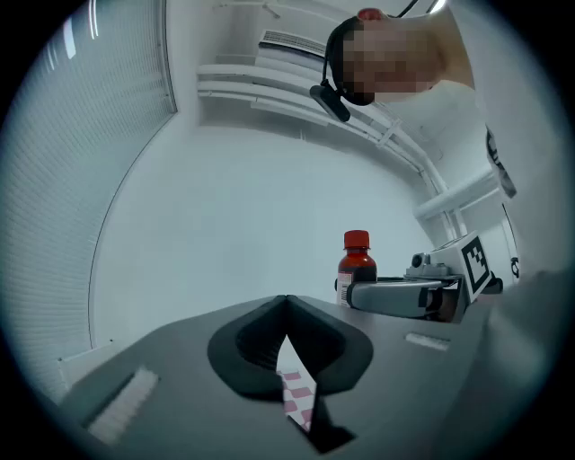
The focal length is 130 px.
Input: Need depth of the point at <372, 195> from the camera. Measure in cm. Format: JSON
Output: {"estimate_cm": 114.5}
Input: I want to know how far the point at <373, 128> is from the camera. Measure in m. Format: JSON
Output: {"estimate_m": 1.086}
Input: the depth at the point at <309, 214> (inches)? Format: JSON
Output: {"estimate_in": 36.1}
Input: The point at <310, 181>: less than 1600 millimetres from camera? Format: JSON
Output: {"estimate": true}
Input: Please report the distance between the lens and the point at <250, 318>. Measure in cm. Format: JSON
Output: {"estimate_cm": 7.2}
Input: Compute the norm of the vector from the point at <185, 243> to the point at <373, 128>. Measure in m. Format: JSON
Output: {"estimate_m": 1.921}
